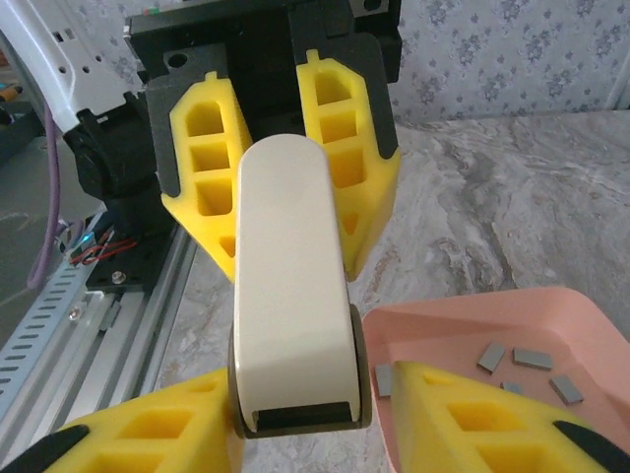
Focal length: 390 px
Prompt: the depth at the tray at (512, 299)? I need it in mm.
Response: About 306 mm

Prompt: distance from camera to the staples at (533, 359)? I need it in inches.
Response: About 11.7 in

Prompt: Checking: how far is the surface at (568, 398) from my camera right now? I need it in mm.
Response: About 273 mm

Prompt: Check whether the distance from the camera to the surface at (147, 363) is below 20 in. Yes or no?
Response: Yes

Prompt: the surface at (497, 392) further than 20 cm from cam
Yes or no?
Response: No

